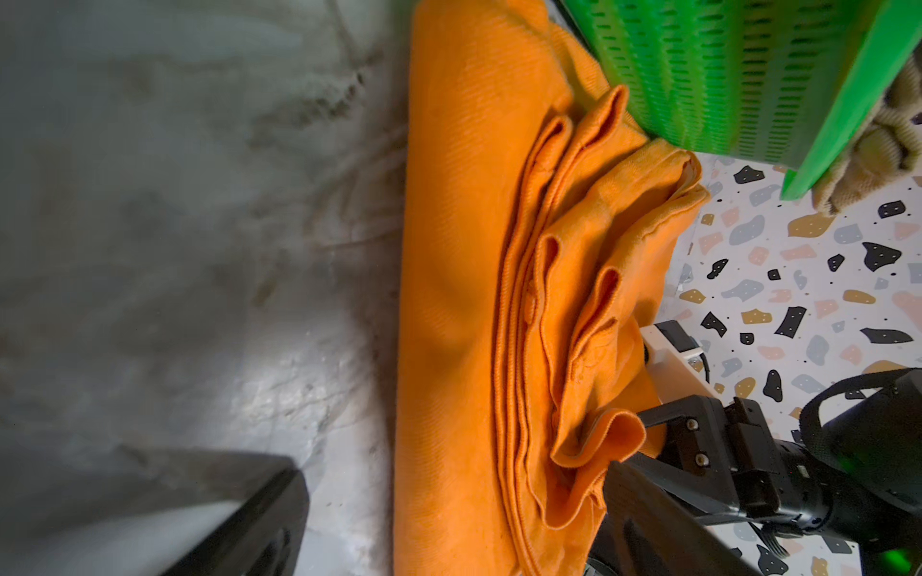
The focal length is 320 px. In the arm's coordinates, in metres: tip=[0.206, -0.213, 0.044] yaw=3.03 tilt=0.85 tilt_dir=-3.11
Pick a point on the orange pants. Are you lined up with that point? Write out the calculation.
Orange pants: pixel (459, 249)
Going straight down, the gripper lands at: (439, 460)
Error right in the picture ≈ 0.015 m
Error up in the picture ≈ 0.059 m
Picture right, in the arm's axes = (cos(yaw), sin(yaw)) = (cos(3.03), sin(3.03)) = (-0.994, 0.111)
Picture up, in the arm's axes = (-sin(yaw), cos(yaw)) = (-0.111, -0.994)
Move = error right * picture right + error up * picture up = 0.015 * (-0.994, 0.111) + 0.059 * (-0.111, -0.994) = (-0.021, -0.057) m
New position = tip + move = (0.206, -0.213) + (-0.021, -0.057) = (0.185, -0.270) m
Length of the move = sqrt((-0.021)^2 + (-0.057)^2) = 0.061 m
Lined up (within 0.02 m)? 0.061 >= 0.02, so no
